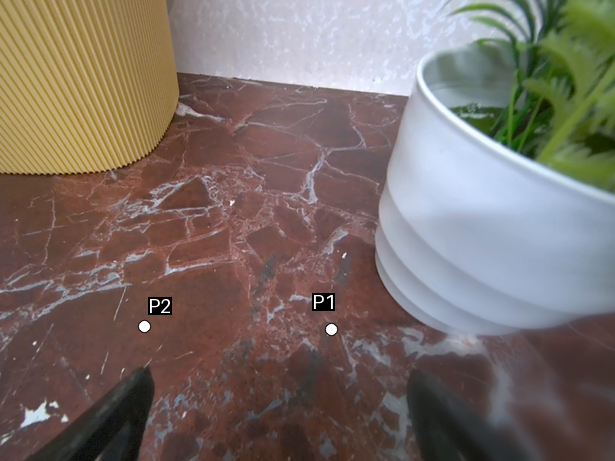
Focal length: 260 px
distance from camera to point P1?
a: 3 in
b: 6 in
b
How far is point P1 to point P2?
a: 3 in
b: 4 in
b
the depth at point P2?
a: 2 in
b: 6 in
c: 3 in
b
